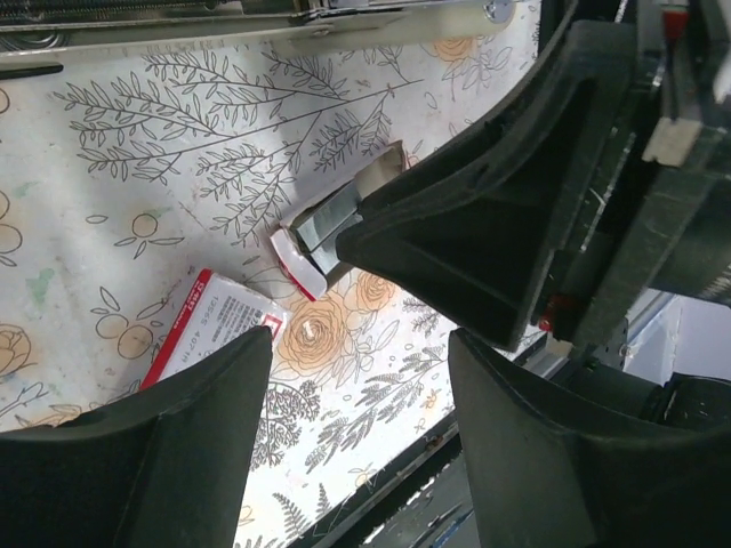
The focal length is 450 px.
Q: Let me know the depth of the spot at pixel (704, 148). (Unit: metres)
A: 0.082 meters.
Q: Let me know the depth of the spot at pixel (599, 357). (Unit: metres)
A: 0.415 meters.
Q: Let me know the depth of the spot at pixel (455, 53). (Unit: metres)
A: 0.230 meters.
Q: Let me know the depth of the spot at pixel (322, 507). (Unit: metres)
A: 0.239 meters.
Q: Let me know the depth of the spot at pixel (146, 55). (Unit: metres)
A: 0.142 meters.
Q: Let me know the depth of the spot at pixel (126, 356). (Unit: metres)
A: 0.157 meters.
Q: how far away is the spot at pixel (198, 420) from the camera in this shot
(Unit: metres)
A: 0.086 meters.
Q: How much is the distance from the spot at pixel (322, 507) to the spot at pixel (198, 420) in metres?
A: 0.180 meters.
